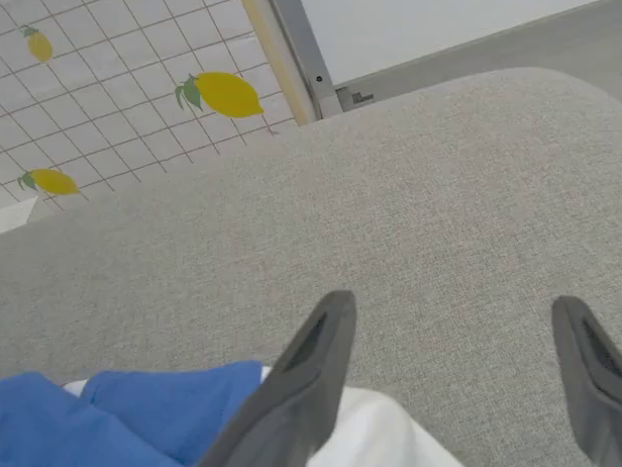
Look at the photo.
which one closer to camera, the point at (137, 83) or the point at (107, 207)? point at (107, 207)
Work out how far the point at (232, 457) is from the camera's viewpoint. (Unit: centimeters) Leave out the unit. 6.8
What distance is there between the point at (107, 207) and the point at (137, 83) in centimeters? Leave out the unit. 50.5
